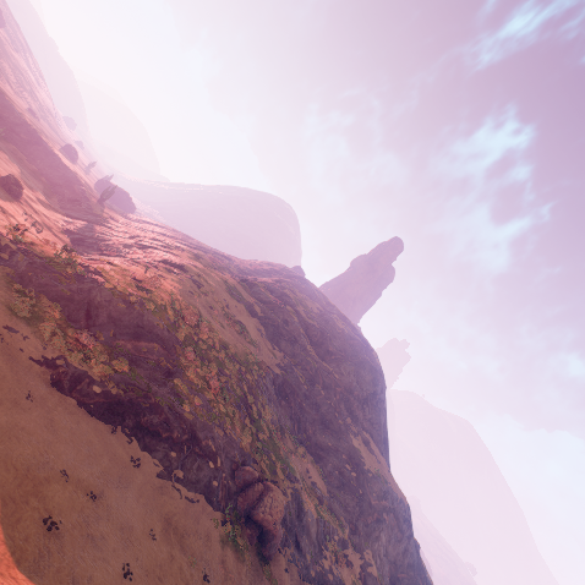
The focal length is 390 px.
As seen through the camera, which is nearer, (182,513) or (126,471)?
(126,471)

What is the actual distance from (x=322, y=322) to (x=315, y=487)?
3105 cm

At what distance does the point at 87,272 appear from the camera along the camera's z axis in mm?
26413

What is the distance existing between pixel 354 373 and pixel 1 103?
227 feet

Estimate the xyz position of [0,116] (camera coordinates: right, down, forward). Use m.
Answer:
(-44.87, -26.92, 58.65)

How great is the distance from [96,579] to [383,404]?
2217 inches

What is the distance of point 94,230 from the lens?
49.8 metres

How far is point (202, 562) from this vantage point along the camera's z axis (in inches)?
784

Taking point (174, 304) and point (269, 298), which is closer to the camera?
point (174, 304)

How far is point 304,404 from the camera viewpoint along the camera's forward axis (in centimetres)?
4664

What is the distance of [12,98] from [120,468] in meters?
73.4

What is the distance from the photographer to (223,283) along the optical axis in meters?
49.0

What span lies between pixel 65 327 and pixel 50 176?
168 feet

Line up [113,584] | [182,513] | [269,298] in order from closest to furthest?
[113,584], [182,513], [269,298]

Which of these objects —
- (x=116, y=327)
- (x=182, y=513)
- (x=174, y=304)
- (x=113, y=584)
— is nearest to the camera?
(x=113, y=584)

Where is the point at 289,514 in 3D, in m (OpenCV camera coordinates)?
(-0.30, 17.11, 30.50)

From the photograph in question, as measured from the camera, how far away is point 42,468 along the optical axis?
14.8 meters

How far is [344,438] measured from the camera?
48.8 metres

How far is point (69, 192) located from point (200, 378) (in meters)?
48.0

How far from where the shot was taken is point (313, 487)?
38064mm

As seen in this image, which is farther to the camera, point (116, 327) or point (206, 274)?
point (206, 274)

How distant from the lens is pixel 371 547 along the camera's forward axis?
4076cm

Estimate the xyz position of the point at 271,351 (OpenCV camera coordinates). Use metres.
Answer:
(-2.68, 7.18, 47.47)
